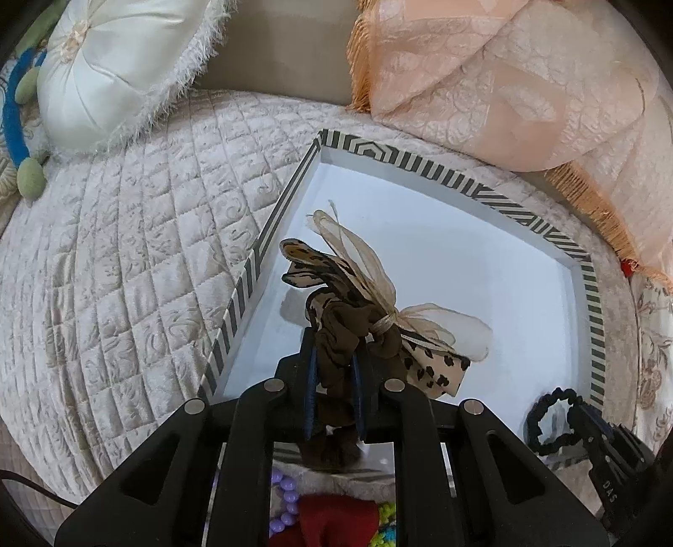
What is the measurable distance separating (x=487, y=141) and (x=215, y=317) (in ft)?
1.10

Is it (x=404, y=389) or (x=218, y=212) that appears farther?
(x=218, y=212)

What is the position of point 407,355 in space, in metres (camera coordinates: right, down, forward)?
(0.039, 0.041, 0.127)

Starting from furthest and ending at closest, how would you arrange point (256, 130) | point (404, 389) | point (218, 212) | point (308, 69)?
point (308, 69) → point (256, 130) → point (218, 212) → point (404, 389)

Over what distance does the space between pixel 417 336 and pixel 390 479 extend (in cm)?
9.8

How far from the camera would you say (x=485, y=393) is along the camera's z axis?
153 millimetres

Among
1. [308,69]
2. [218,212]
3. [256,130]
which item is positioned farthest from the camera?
[308,69]

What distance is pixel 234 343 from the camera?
0.449ft

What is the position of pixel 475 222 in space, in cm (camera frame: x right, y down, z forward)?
(13.5, -5.1, 21.6)

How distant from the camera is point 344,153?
207 mm

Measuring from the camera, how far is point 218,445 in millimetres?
62

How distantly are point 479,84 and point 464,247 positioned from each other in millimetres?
203

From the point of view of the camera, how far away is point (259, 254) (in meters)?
0.14

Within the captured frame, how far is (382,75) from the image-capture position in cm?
22.9

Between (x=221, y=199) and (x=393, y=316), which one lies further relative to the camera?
(x=221, y=199)

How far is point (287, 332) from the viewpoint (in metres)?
0.16

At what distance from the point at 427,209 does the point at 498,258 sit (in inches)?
3.23

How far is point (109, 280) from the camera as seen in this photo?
0.15m

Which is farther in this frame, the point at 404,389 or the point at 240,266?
the point at 240,266

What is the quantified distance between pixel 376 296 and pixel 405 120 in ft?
0.80

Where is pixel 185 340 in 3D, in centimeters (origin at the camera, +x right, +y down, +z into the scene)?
(-9.7, 4.3, 14.8)

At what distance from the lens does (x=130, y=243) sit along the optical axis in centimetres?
16.9

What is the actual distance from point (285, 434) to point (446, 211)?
21.8 cm
